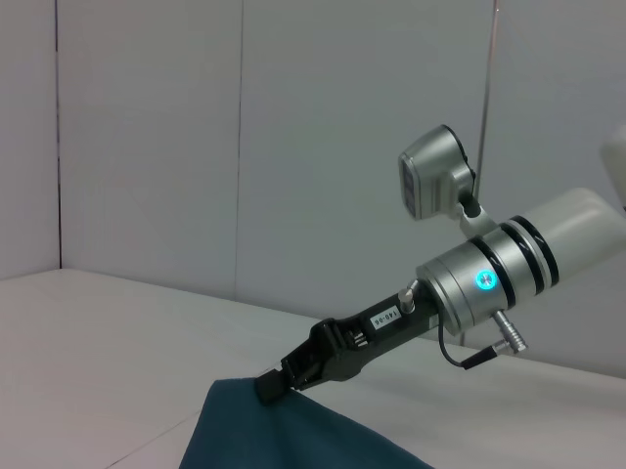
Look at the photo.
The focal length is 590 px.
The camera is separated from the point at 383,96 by 864mm.
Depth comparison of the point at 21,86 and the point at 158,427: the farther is the point at 21,86.
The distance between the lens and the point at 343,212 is 918mm.
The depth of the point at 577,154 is 767mm.
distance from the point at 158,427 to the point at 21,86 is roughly 750mm
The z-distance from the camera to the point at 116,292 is 1024mm.
